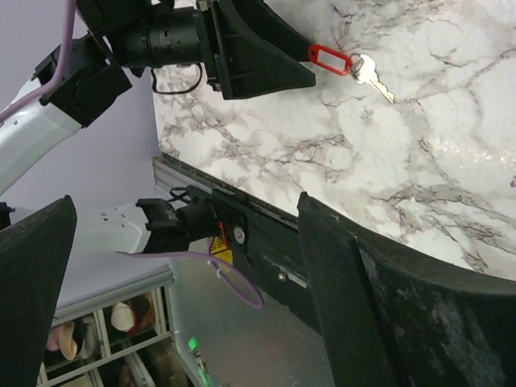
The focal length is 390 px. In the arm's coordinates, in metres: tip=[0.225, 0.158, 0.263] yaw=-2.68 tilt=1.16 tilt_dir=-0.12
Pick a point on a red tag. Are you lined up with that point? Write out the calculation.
Red tag: at (323, 57)
Spot straight below the gripper: right of the picture
Gap right in the picture ≈ -0.175 m
Gap up in the picture ≈ 0.025 m
Picture right, in the arm's axes = (cos(yaw), sin(yaw)) = (cos(-2.68), sin(-2.68)) = (-0.895, -0.445)
Picture up, in the arm's axes = (-sin(yaw), cos(yaw)) = (0.445, -0.895)
Move = gap right × picture right + gap up × picture up = -0.175 × (-0.895, -0.445) + 0.025 × (0.445, -0.895) = (0.168, 0.055) m
Goal = tip + move = (0.225, 0.158) + (0.168, 0.055) = (0.393, 0.213) m
Length of the move = √(0.168² + 0.055²) = 0.177 m
Lined up (within 0.02 m)? 0.177 ≥ 0.02, so no
